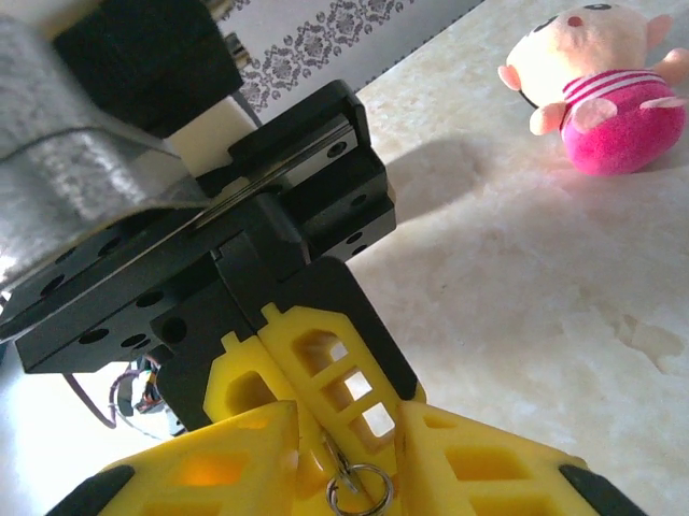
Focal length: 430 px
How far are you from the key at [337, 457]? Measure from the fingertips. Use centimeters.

1.1

